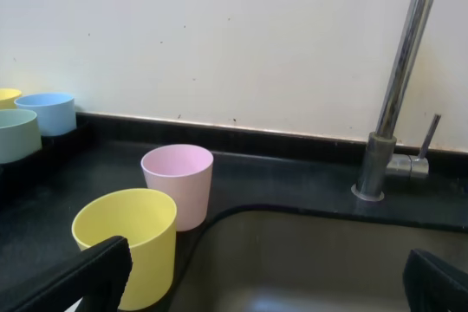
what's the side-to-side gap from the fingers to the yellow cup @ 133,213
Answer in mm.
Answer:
left by 126 mm
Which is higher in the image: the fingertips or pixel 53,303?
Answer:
the fingertips
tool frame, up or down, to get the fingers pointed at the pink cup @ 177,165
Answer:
down
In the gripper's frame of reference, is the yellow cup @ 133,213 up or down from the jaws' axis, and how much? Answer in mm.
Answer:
down by 94 mm
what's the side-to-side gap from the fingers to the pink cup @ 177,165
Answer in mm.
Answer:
left by 113 mm
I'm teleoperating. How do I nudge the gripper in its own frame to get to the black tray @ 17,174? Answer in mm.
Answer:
left by 324 mm, down by 115 mm and forward by 228 mm
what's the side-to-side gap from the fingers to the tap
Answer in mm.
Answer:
right by 153 mm
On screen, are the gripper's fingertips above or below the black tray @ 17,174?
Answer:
below
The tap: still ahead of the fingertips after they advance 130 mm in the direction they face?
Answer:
yes
